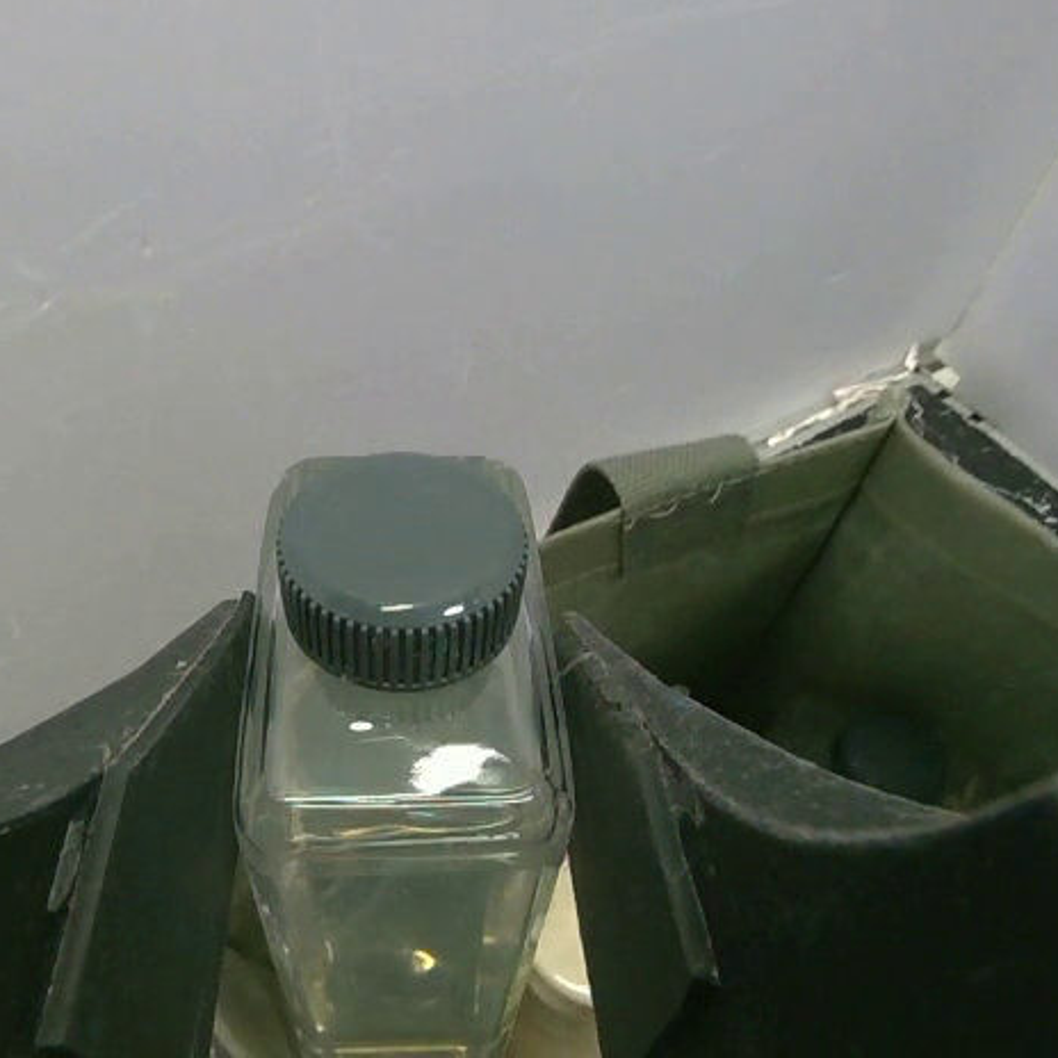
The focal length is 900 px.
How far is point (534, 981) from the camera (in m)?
0.243
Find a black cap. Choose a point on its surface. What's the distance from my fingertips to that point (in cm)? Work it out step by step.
Where the fingertips would meet: at (403, 630), depth ≈ 14.9 cm
Black cap: at (402, 546), depth ≈ 11.9 cm
Ahead = object depth - fingertip depth = 11.9 - 14.9 = -3.0 cm
Right of the fingertips ≈ 0.0 cm
Down from the fingertips ≈ -1.5 cm
Total distance = √(ahead² + right² + down²) = √((-3.0)² + 0.0² + (-1.5)²) = 3.4 cm
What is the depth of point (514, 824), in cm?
11.4
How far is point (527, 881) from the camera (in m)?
0.125
